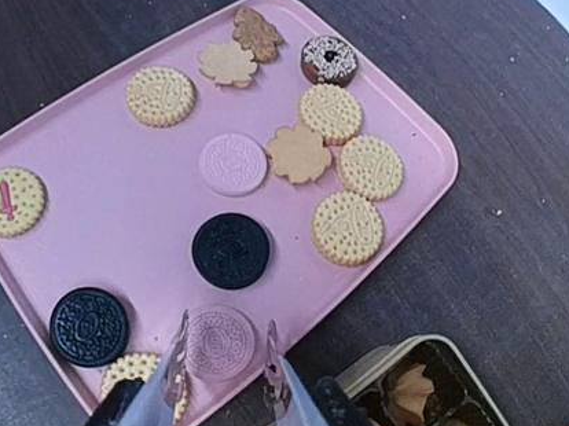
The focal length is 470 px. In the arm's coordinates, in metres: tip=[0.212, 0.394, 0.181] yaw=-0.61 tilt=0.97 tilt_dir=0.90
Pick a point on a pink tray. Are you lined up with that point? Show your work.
Pink tray: at (131, 198)
Going straight down, the gripper lands at: (200, 404)
Offset right in the picture ≈ -0.045 m
Offset up in the picture ≈ 0.126 m
Picture right, in the arm's axes = (cos(yaw), sin(yaw)) = (cos(-0.61), sin(-0.61)) = (0.820, -0.573)
Picture up, in the arm's axes = (-sin(yaw), cos(yaw)) = (0.573, 0.820)
Move = offset right × picture right + offset up × picture up = -0.045 × (0.820, -0.573) + 0.126 × (0.573, 0.820) = (0.035, 0.129) m
New position = tip + move = (0.212, 0.394) + (0.035, 0.129) = (0.247, 0.523) m
Length of the move = √(0.035² + 0.129²) = 0.134 m
Lined up (within 0.02 m)? 0.134 ≥ 0.02, so no
